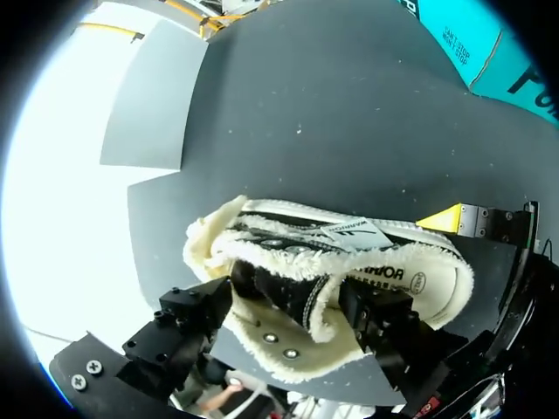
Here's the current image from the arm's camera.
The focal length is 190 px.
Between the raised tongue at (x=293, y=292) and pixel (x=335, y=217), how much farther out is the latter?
4.8 centimeters
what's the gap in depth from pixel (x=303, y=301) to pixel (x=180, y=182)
16.8 centimeters
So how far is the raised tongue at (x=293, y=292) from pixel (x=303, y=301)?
0.9 centimeters
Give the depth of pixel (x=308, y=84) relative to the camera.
15.7 centimeters
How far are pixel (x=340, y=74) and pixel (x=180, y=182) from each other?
27.0 centimeters
